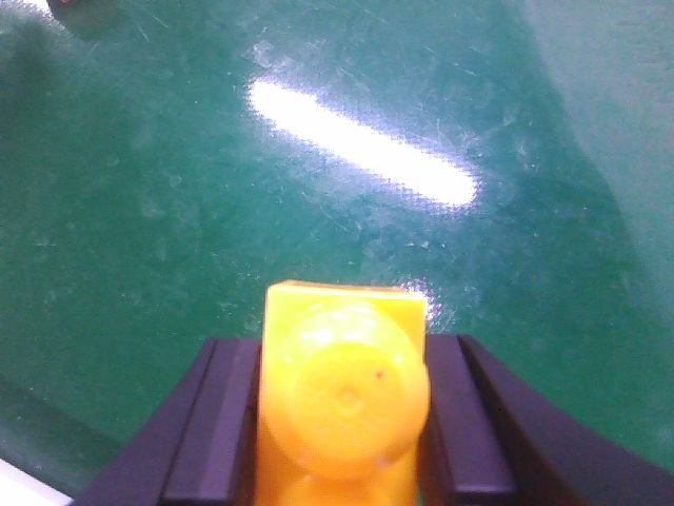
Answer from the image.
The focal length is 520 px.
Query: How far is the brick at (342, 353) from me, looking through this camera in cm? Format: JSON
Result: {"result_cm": 9}
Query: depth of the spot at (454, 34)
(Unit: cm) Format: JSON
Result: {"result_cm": 41}
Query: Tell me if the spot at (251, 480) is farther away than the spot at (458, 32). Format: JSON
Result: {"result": false}
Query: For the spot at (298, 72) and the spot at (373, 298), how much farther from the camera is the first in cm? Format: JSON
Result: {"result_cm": 28}
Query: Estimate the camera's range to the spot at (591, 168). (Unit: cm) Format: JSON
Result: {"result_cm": 38}
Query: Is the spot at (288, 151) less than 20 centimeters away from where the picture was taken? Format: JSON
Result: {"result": false}
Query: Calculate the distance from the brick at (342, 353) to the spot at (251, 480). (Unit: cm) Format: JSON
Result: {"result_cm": 3}
